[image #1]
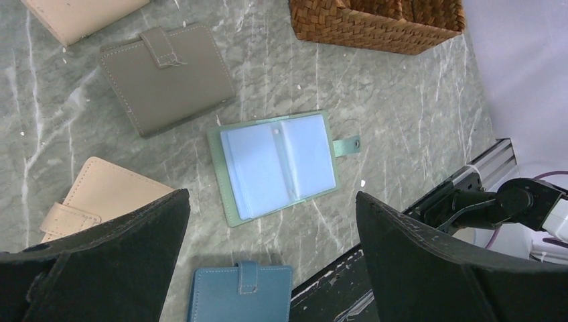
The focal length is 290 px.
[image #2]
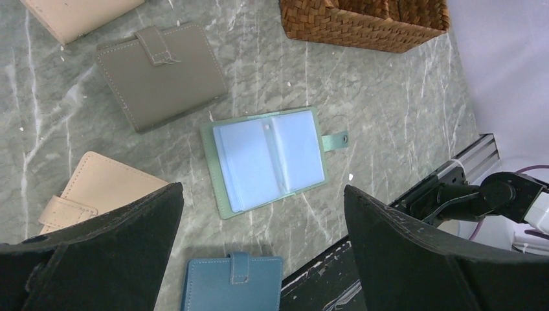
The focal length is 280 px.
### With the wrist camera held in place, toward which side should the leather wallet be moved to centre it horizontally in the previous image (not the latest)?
Right.

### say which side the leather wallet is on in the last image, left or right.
Left.

